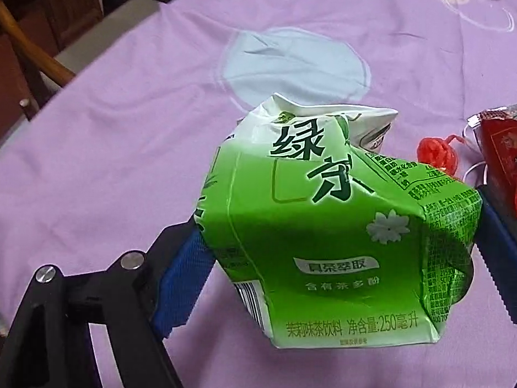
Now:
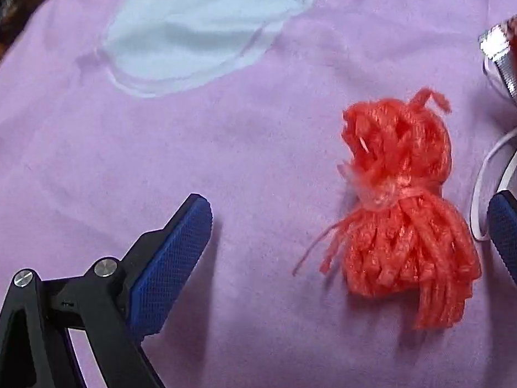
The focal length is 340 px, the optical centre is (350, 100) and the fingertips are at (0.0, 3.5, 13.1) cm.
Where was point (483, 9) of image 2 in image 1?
[462, 105]
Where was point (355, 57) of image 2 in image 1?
[398, 121]
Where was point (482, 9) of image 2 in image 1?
[461, 105]
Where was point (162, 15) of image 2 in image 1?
[270, 71]
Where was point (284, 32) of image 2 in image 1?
[358, 102]
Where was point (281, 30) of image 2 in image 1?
[360, 100]
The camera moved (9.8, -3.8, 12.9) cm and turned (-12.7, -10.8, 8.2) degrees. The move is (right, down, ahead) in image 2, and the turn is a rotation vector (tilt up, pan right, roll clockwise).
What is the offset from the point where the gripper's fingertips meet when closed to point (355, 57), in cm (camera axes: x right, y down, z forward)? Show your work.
Match in image 1: (398, 121)
Lens distortion: small
Without the rotation = (398, 121) rotated by (12.7, 10.8, -8.2) degrees = (464, 32)
Shift in x = 464 - 355 = 109 px
Pixels from centre = 464 - 350 = 114 px
Depth = (focal length * move right - pixels from centre * move ahead) / shift = (340 * 9.8 - 114 * 12.9) / 109 = (3332 - 1470.6) / 109 = 1861.4 / 109 = 17.1 cm
Right of the camera = (x - centre x) * depth / focal length = (355 - 350) * 17.1 / 340 = 0.3 cm
Down from the camera = (y - centre y) * depth / focal length = (57 - 100) * 17.1 / 340 = -2.2 cm
From the fingertips = (right, down, depth) - fingertips = (0.3, -2.2, 17.1) - (0.0, 3.5, 13.1) = (0.3, -5.7, 4.0) cm
Between the fingers? no
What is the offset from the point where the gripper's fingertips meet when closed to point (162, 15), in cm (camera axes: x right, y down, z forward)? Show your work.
Match in image 1: (270, 71)
Lens distortion: too large to triangulate
Depth by eye ≈ 19.3 cm
Right of the camera ≈ -12.3 cm
Down from the camera ≈ -5.6 cm
From the fingertips = (right, down, depth) - fingertips = (-12.3, -5.6, 19.3) - (0.0, 3.5, 13.1) = (-12.3, -9.1, 6.2) cm
Between the fingers? no
